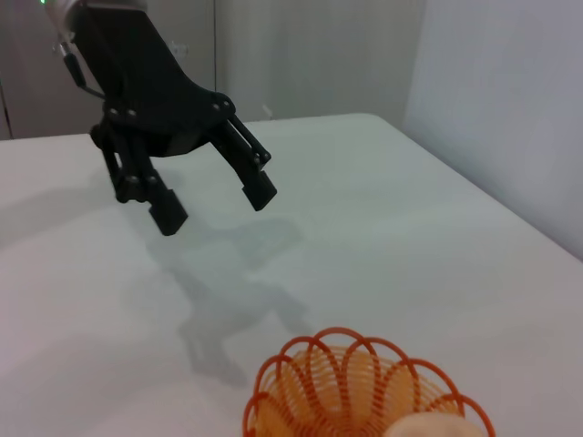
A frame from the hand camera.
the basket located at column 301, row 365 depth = 13.5 inches
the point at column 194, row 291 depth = 18.5 inches
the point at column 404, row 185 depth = 26.8 inches
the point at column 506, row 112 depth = 26.3 inches
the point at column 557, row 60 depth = 23.3 inches
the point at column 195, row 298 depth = 18.2 inches
